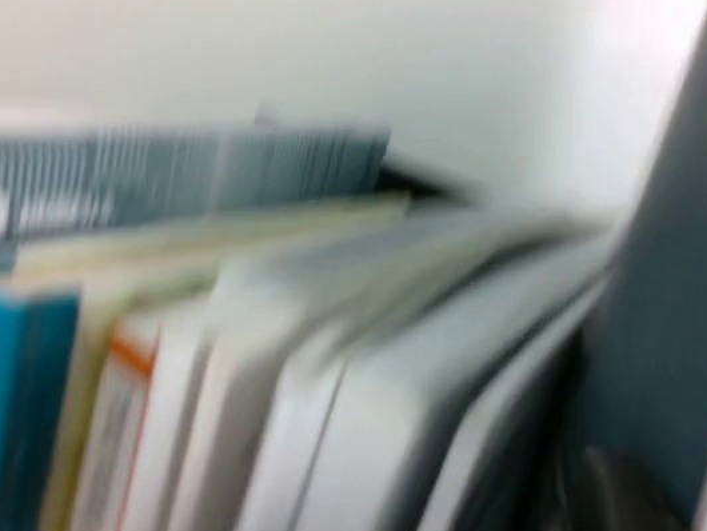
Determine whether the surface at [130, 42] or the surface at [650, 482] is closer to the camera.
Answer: The surface at [650, 482]
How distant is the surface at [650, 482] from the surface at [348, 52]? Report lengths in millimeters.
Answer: Approx. 422mm
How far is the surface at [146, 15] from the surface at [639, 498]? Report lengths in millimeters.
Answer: Approx. 418mm
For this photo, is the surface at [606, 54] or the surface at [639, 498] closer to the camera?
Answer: The surface at [639, 498]
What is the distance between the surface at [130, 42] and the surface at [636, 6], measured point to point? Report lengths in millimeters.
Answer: Approx. 290mm
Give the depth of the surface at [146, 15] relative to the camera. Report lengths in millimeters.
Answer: Approx. 448mm
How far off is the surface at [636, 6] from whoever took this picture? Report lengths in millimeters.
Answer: Approx. 475mm
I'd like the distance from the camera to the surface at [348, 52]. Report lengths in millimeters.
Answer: Approx. 489mm
